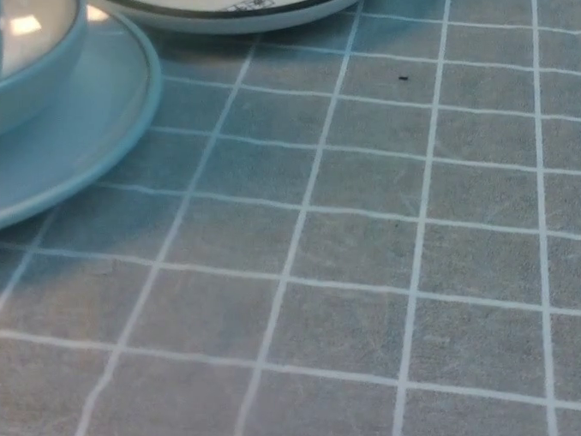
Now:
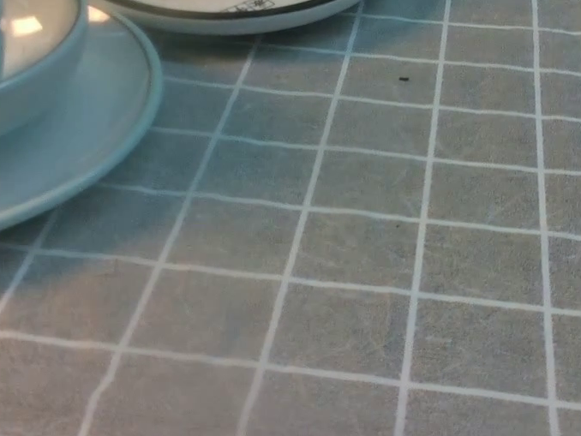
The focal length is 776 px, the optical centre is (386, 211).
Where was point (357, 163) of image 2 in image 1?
[356, 162]
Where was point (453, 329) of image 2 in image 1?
[452, 328]
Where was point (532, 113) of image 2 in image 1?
[531, 112]
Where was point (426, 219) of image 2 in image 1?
[425, 219]
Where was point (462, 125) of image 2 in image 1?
[461, 124]
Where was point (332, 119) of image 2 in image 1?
[331, 118]
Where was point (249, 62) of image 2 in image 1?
[248, 61]
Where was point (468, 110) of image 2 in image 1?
[467, 110]
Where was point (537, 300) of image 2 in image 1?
[536, 299]
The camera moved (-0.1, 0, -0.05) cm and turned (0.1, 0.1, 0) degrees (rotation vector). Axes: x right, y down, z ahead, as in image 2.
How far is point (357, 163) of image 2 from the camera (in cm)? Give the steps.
Match in image 1: (356, 162)
Lens distortion: small
Corrected for the turn = (356, 162) rotated by (-0.1, -0.1, 0) degrees = (355, 163)
Parallax in x = 355 − 357 = -2 px, too small to triangulate
Depth by eye ≈ 34.2 cm
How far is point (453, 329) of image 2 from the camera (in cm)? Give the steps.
Match in image 1: (452, 328)
Lens distortion: small
Corrected for the turn = (452, 328) rotated by (-0.1, -0.1, 0) degrees = (451, 329)
Parallax in x = 451 − 453 = -2 px, too small to triangulate
Depth by eye ≈ 27.9 cm
